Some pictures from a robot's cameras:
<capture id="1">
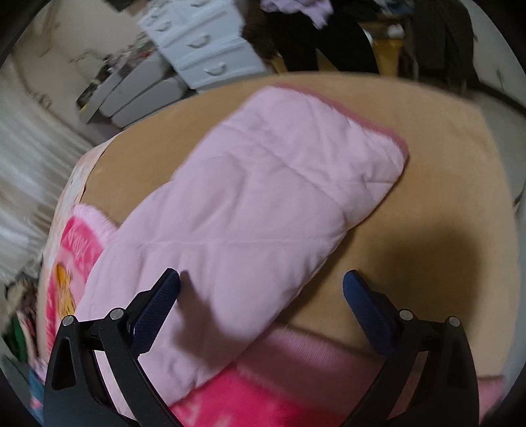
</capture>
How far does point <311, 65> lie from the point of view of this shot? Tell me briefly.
Roughly 49.1cm.
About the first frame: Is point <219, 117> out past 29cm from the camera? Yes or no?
no
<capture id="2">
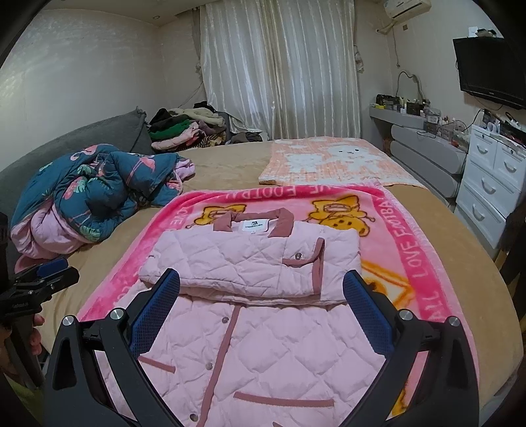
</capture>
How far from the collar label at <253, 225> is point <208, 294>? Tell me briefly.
They're about 26.8cm apart.
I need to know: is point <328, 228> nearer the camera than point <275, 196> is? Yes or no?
yes
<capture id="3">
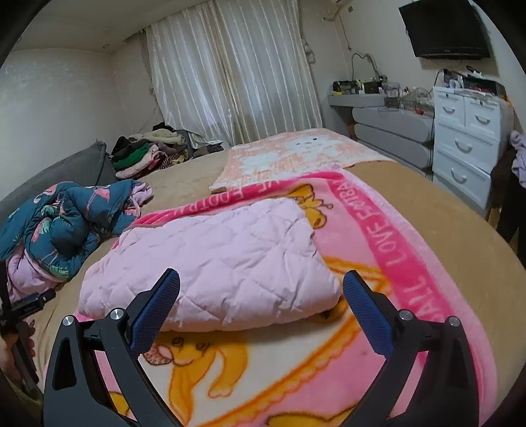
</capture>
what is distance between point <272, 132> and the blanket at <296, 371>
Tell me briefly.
Looks like 275.6cm.
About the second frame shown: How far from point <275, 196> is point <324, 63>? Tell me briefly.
246.1cm
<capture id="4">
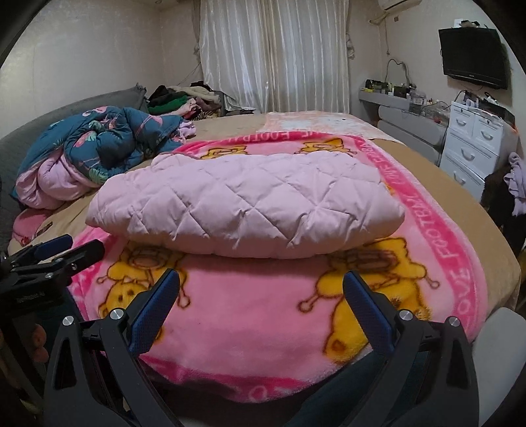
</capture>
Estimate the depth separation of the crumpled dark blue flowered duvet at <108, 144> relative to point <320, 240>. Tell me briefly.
By about 49.2cm.
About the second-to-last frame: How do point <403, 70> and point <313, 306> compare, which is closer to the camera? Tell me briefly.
point <313, 306>
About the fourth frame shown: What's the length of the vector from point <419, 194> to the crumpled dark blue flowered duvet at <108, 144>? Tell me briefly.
Best guess: 125.9cm.
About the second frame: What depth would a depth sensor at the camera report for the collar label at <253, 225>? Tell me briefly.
Depth: 59.7cm.
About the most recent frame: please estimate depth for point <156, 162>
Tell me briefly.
The depth is 47.9cm.
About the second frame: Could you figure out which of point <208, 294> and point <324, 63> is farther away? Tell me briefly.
That's point <324, 63>.
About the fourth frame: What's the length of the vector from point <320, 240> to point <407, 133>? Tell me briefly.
Straight line: 196.3cm.
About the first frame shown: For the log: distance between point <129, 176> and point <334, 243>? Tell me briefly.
Somewhere around 27.1cm.
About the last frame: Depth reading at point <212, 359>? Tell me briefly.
Roughly 19.5cm.
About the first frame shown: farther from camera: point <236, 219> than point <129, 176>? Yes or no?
no
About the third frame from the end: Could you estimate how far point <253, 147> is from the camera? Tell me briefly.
155.3cm, roughly.
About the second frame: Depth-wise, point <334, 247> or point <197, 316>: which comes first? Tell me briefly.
Point <197, 316> is the nearer one.
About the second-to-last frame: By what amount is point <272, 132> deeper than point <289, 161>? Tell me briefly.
The gap is 166.8cm.
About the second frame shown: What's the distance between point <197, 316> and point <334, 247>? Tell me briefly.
My estimate is 32.2cm.
